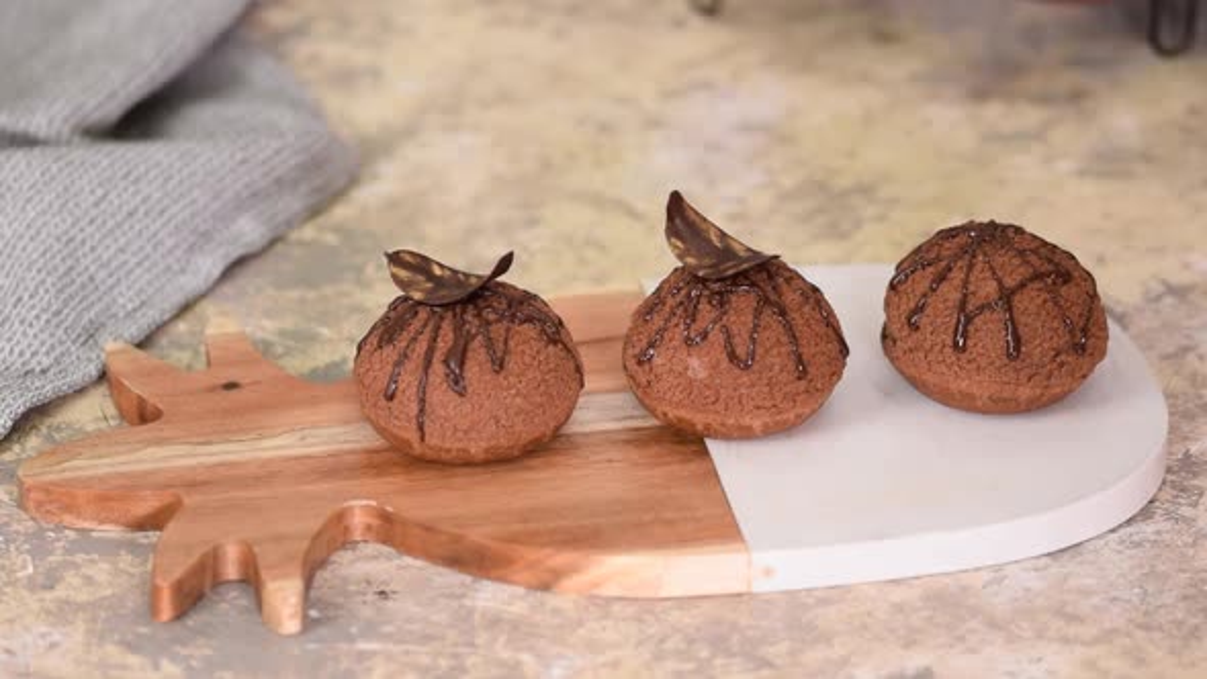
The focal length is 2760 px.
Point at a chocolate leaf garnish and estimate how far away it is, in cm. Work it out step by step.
Location: (438, 277)
Edge pixels: (391, 275), (502, 275)
Size in the image = 502 − 391 = 111 px
True size ≈ 3.6 cm
Depth = focal length × true size ÷ size in the image = 2760 × 3.6 ÷ 111 = 89.5 cm
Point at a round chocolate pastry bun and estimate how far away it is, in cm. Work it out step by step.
Location: (731, 338)
Edge pixels: (667, 203), (802, 420)
Size in the image = √((802 − 667)² + (420 − 203)²) = 256 px
True size ≈ 8.4 cm
Depth = focal length × true size ÷ size in the image = 2760 × 8.4 ÷ 256 = 90.6 cm
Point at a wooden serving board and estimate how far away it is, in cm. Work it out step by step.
Location: (600, 479)
Edge pixels: (19, 479), (1156, 471)
Size in the image = √((1156 − 19)² + (479 − 471)²) = 1137 px
True size ≈ 37.0 cm
Depth = focal length × true size ÷ size in the image = 2760 × 37.0 ÷ 1137 = 89.8 cm
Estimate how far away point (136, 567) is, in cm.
89.3
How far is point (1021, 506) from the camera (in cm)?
88.5
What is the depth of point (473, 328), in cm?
89.2
